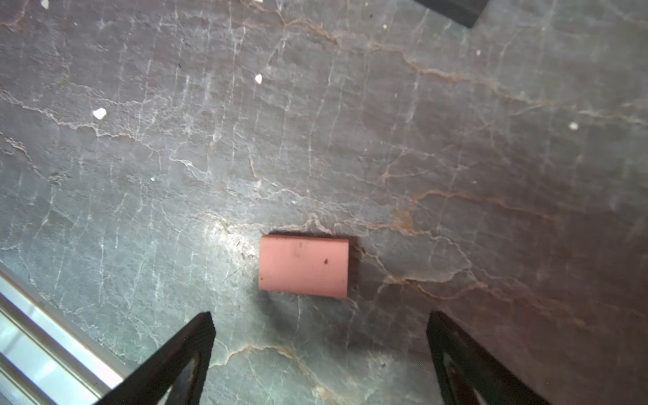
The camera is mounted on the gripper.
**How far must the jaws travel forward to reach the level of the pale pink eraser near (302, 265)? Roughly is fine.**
1 inch

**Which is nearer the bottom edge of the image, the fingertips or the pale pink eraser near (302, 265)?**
the fingertips

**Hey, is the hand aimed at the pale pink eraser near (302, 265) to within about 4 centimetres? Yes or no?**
yes

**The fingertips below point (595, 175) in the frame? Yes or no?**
yes

